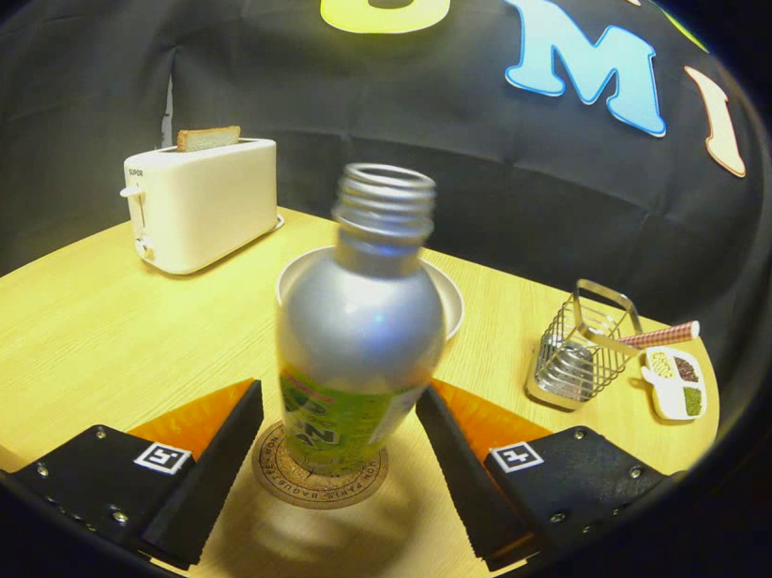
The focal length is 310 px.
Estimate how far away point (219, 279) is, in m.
0.374
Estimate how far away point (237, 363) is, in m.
0.256
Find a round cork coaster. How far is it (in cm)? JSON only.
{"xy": [314, 491], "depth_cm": 13.7}
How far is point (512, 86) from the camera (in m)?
0.367
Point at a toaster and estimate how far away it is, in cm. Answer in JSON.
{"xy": [202, 196], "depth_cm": 35.0}
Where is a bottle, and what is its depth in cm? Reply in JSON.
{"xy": [359, 318], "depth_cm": 8.2}
